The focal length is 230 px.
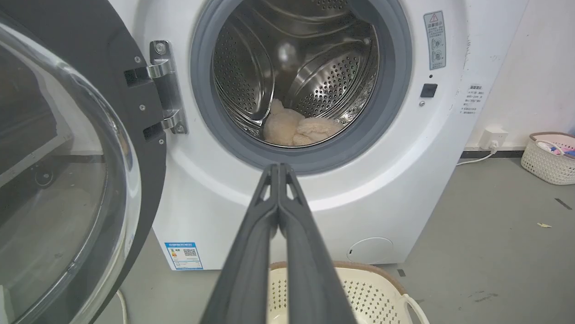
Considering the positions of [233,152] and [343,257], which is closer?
[233,152]

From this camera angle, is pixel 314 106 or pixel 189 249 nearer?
pixel 189 249

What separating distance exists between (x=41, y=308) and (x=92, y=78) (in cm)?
24.6

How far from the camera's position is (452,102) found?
0.352 metres

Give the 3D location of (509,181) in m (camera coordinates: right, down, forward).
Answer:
(0.961, 0.087, 0.938)

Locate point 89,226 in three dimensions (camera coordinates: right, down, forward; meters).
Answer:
(-0.235, 0.077, 0.256)

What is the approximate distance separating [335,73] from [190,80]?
43.7 cm

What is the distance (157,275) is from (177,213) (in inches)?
10.17

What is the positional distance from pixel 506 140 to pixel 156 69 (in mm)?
1460

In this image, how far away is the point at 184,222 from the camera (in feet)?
1.528

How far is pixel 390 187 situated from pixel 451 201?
58.8cm

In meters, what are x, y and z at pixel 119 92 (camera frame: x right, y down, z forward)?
(-0.193, -0.080, 0.247)

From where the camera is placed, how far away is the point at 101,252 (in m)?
0.237

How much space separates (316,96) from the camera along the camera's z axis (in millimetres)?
662

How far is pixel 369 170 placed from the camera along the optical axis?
0.438 meters

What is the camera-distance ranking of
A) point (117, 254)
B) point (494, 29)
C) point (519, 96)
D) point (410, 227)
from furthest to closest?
point (519, 96) > point (410, 227) > point (494, 29) > point (117, 254)

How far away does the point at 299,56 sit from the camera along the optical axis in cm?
63.5

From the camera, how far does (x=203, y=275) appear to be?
22.92 inches

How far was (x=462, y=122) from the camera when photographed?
0.369 metres

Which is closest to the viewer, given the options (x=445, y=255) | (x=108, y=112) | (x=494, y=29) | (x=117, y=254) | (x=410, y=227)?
(x=108, y=112)

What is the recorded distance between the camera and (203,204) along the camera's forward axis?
1.446ft

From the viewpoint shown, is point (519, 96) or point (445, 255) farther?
point (519, 96)

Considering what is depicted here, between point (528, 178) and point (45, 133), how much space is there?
1521mm
